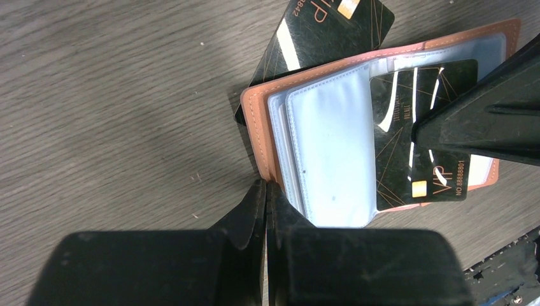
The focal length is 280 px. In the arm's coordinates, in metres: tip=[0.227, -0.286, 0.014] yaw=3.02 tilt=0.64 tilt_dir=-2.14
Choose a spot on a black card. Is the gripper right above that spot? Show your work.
Black card: pixel (330, 30)
Where the gripper would land: (262, 185)
Gap right in the image ≈ 0.034 m
Gap up in the image ≈ 0.080 m
Image right, in the arm's axes = (cos(yaw), sin(yaw)) = (cos(3.02), sin(3.02)) = (-0.993, 0.121)
Image up, in the arm's axes = (-sin(yaw), cos(yaw)) = (-0.121, -0.993)
Move = gap right * image right + gap up * image up = 0.034 * (-0.993, 0.121) + 0.080 * (-0.121, -0.993) = (-0.043, -0.075) m
New position = tip + move = (0.227, -0.286) + (-0.043, -0.075) = (0.184, -0.361) m
Length of the move = sqrt((-0.043)^2 + (-0.075)^2) = 0.086 m
Lined up (within 0.02 m)? 0.086 >= 0.02, so no
